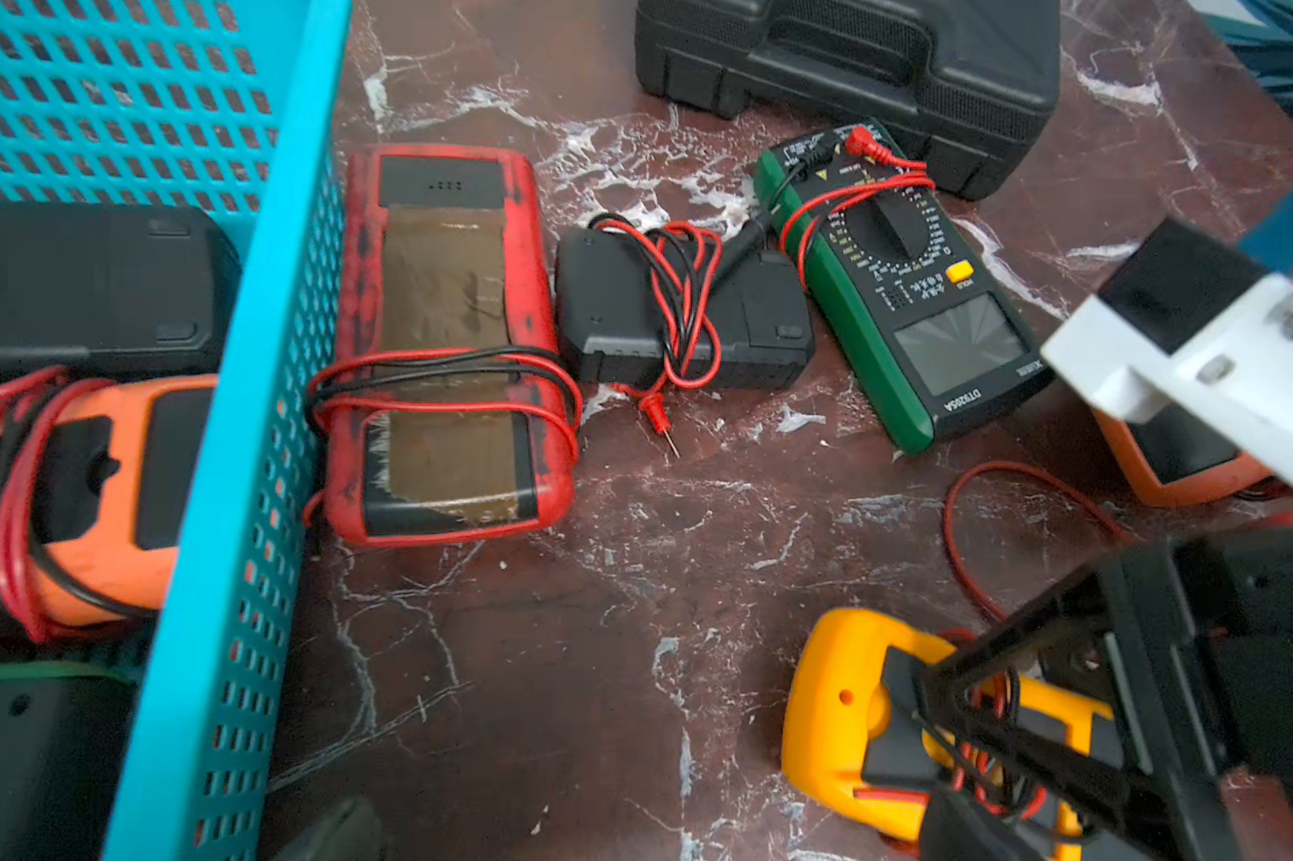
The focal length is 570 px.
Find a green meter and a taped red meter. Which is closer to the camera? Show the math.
Green meter: pixel (896, 281), depth ~ 27.6 cm
Taped red meter: pixel (450, 344), depth ~ 22.7 cm
Compare the depths: 22.7 < 27.6
Closer: taped red meter
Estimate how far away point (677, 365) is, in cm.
24.1
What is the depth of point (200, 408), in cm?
19.4
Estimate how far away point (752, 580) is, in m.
0.247
